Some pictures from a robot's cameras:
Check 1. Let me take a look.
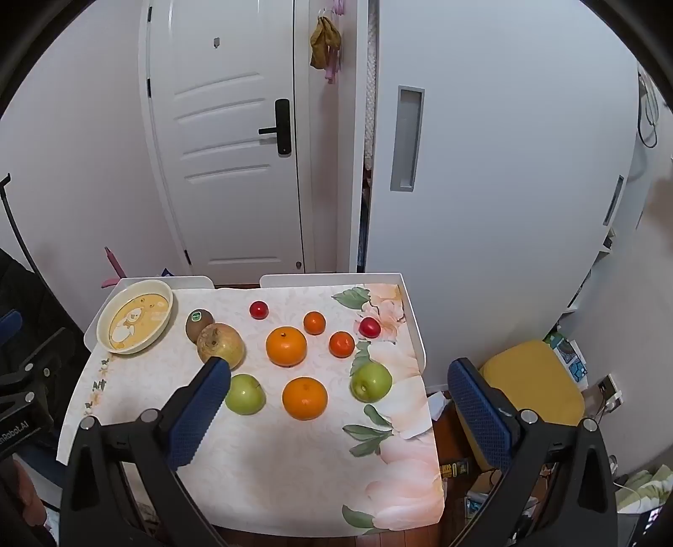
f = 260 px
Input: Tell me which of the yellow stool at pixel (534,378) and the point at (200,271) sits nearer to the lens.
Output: the yellow stool at pixel (534,378)
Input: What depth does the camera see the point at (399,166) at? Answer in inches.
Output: around 16.3 inches
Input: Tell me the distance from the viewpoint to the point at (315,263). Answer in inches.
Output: around 59.8 inches
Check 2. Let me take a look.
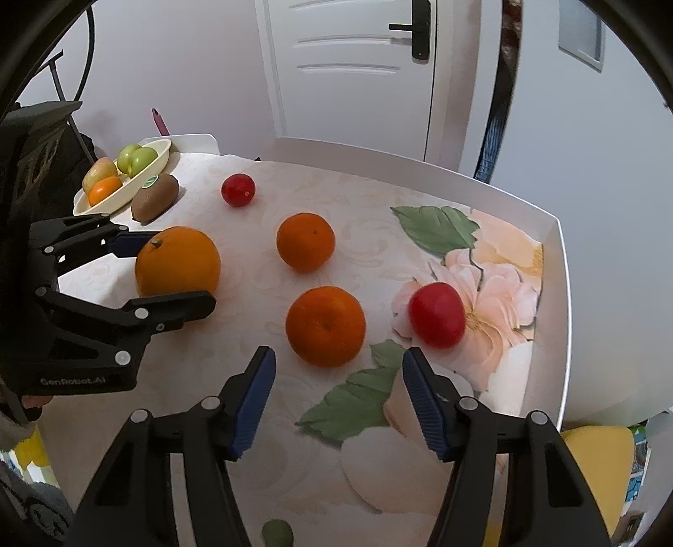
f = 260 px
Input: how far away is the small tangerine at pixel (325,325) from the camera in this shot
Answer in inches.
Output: around 4.3 inches
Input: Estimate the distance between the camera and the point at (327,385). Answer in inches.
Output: around 4.8 inches
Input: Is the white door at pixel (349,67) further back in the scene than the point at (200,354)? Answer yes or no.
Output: yes
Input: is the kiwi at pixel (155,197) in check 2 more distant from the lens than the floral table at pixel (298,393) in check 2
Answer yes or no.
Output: yes
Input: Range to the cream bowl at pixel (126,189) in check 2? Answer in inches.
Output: around 9.0 inches
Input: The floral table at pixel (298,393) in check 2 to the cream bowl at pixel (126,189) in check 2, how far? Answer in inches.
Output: around 12.8 inches
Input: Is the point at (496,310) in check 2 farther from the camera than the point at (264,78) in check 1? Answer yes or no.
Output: no
